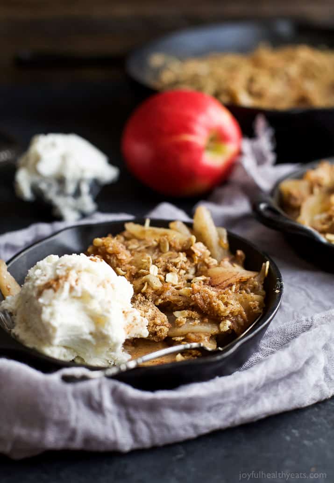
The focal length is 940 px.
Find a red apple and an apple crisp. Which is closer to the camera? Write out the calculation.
Red apple: pixel (181, 143), depth ≈ 67.8 cm
Apple crisp: pixel (186, 280), depth ≈ 51.9 cm
Comparison: 51.9 < 67.8
Answer: apple crisp
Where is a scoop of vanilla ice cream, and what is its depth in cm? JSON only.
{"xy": [62, 173], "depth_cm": 65.1}
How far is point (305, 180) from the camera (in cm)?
62.3
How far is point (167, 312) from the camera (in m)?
0.506
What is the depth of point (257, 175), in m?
0.683
